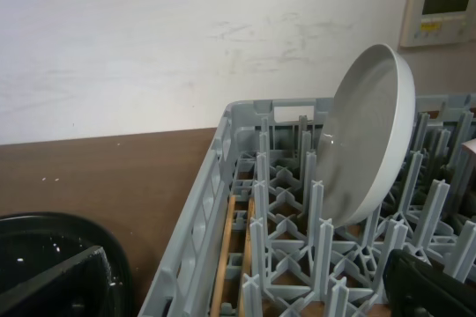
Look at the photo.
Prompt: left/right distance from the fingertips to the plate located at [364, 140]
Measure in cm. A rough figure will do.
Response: right by 13 centimeters

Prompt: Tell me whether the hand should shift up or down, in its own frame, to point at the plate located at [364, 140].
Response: down

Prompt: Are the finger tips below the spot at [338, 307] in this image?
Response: no

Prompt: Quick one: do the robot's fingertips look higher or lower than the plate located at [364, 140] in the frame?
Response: lower

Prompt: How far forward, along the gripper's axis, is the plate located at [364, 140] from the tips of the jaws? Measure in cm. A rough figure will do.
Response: about 22 centimeters

